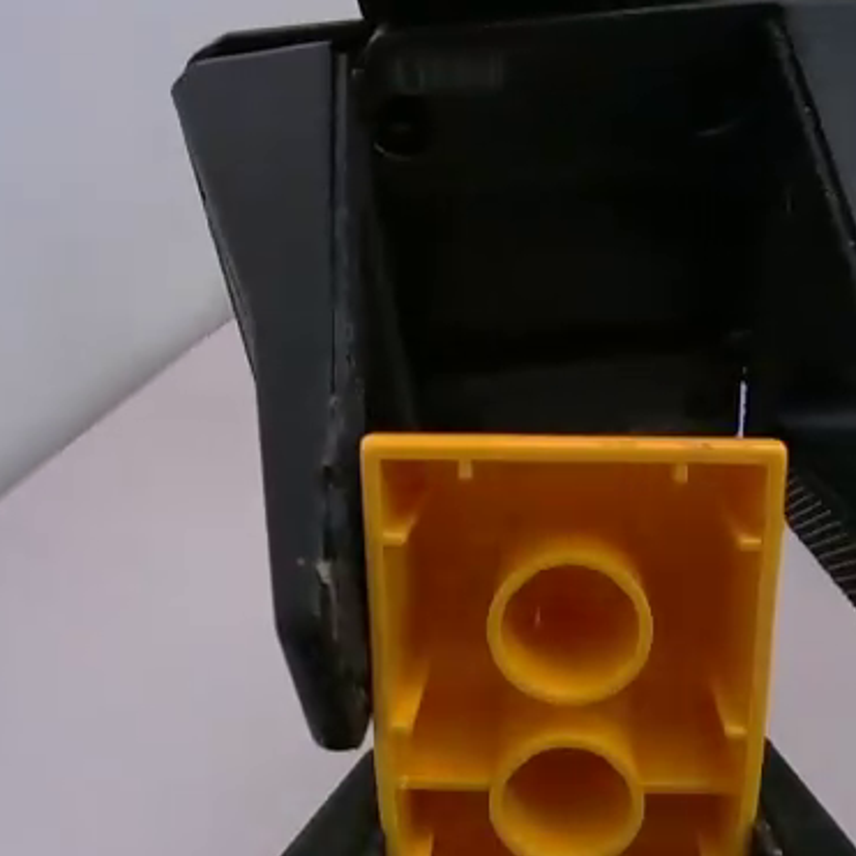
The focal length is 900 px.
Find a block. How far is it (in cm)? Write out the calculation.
Pixel: (568, 714)
Opposite edges: (377, 723), (764, 723)
Size in the image = 764 - 377 = 387 px
True size ≈ 3.3 cm
Distance from the camera = focal length × true size / size in the image = 900 × 3.3 / 387 = 7.7 cm
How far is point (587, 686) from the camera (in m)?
0.076
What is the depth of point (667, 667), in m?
0.081
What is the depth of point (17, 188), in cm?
48.7
